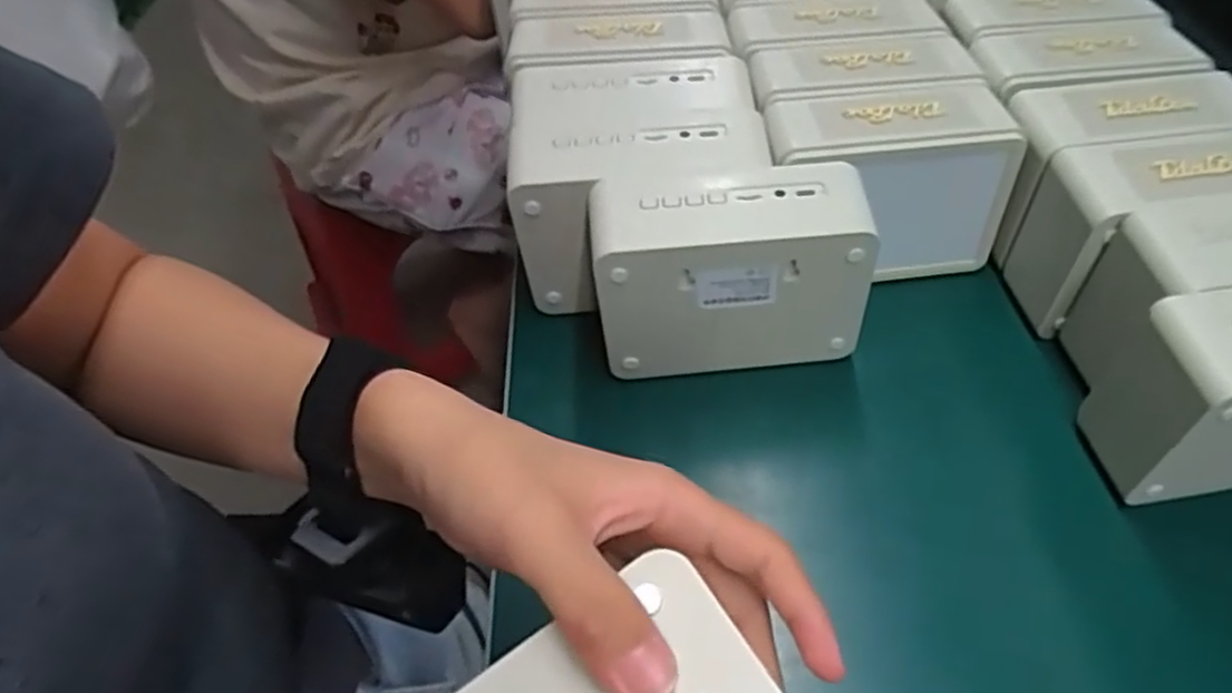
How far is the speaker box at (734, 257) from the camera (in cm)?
41.9
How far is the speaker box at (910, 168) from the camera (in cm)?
46.6
